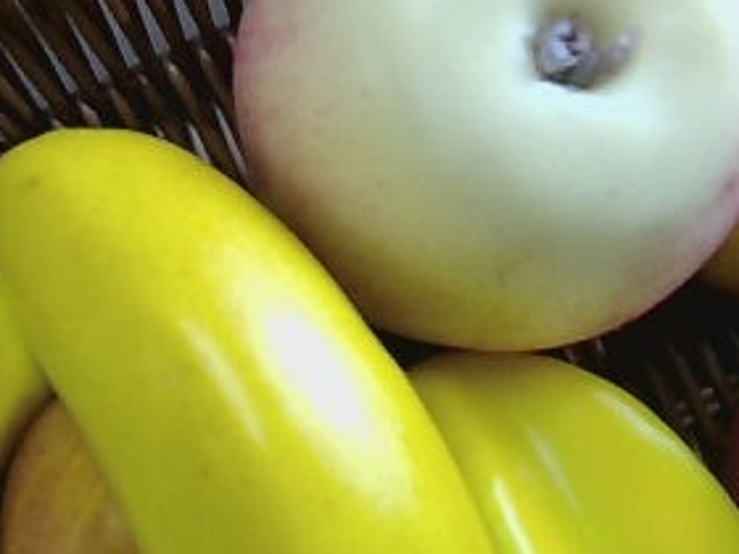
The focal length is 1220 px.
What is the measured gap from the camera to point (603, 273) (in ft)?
0.56

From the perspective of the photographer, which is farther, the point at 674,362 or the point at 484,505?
the point at 674,362

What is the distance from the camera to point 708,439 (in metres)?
0.24

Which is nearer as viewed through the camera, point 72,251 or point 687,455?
point 72,251

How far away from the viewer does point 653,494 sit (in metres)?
0.19

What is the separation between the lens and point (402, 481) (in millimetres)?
150

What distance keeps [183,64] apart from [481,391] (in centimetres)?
8.3

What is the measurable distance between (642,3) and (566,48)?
12mm

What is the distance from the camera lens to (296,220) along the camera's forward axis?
0.18 m

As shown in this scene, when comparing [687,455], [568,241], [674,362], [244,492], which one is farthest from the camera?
[674,362]

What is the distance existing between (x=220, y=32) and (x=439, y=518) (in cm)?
10.8

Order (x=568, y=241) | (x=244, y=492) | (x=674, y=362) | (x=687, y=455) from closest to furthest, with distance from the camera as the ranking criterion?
(x=244, y=492), (x=568, y=241), (x=687, y=455), (x=674, y=362)

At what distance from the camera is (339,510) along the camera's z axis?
0.14 metres

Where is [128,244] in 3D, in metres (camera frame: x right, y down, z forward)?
(-0.031, -0.004, 0.156)

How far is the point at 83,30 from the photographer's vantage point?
20.8 centimetres

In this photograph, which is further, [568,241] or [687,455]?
[687,455]

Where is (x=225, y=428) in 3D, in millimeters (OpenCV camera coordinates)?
(-17, 18, 148)

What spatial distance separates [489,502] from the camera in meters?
0.18

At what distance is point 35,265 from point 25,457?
0.04 meters

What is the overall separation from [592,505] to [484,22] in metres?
0.07

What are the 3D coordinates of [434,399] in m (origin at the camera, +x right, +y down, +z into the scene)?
(0.009, 0.018, 0.184)

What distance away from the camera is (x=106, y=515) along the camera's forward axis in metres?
0.18

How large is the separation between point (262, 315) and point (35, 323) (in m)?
0.04
